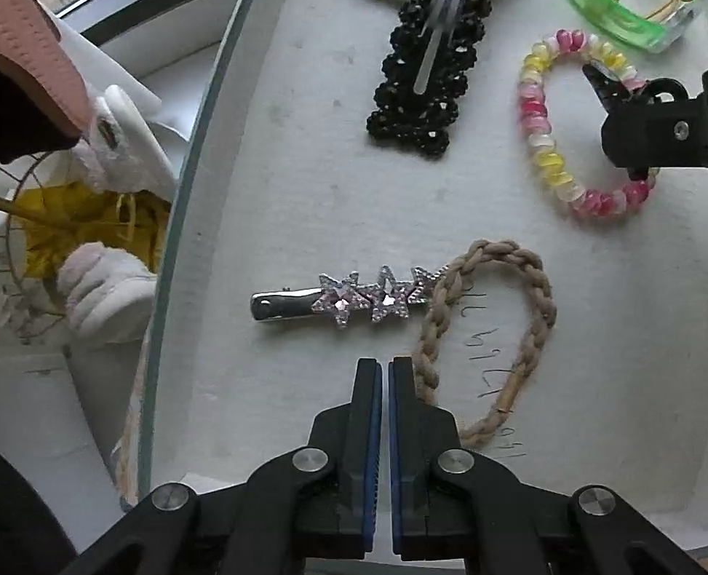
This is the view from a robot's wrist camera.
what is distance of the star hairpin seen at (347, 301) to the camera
Its depth is about 0.13 metres.
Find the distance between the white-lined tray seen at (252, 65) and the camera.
It's 0.14 metres away.
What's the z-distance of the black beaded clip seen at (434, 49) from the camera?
The depth is 0.13 metres.
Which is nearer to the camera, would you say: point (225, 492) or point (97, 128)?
I'd say point (225, 492).
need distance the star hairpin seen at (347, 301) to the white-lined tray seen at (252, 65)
0.09 metres
